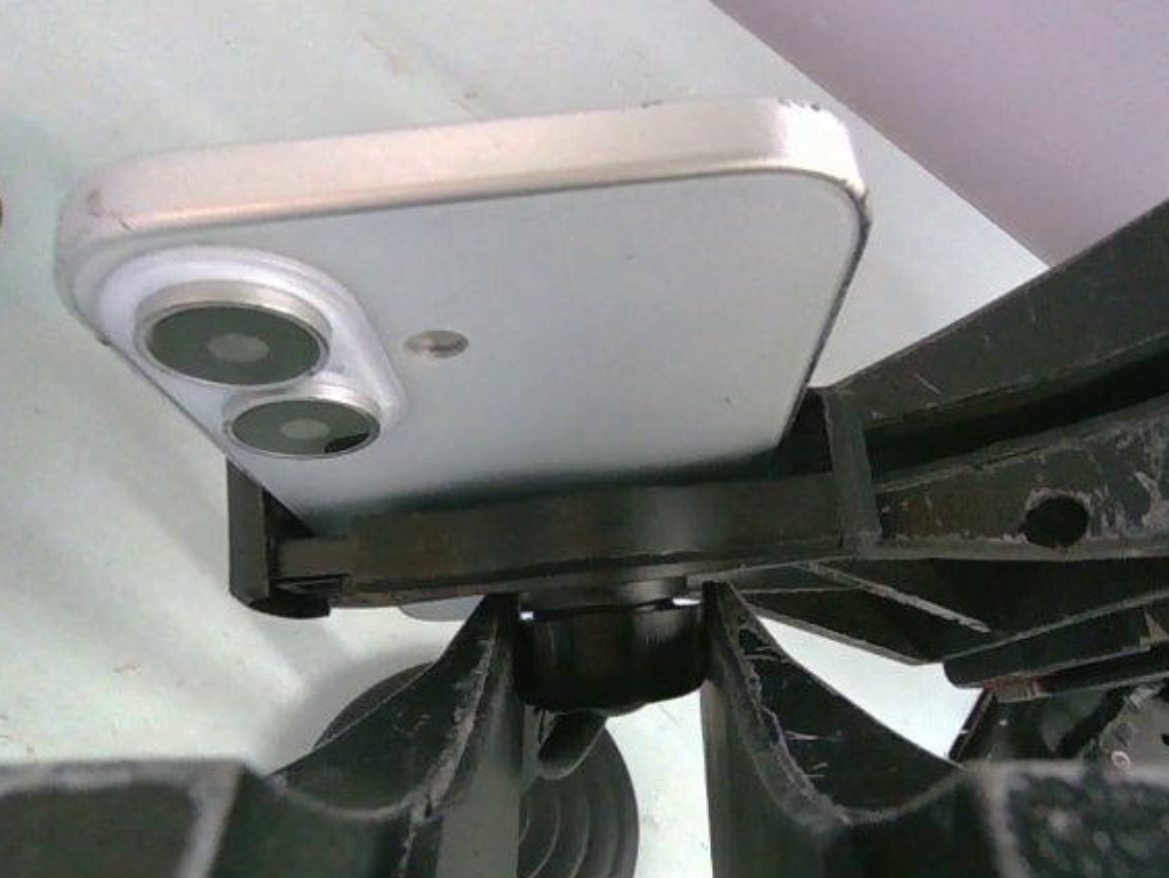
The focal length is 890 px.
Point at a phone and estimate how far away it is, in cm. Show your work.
Location: (498, 308)
Opposite edges: (123, 355), (847, 284)
Size in pixels = √((847 - 123)² + (355 - 284)²) = 727 px
True size ≈ 6.9 cm
Distance from the camera = focal length × true size / size in pixels = 890 × 6.9 / 727 = 8.4 cm
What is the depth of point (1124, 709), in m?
0.397
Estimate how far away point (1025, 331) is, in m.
0.135
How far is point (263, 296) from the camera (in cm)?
7.8
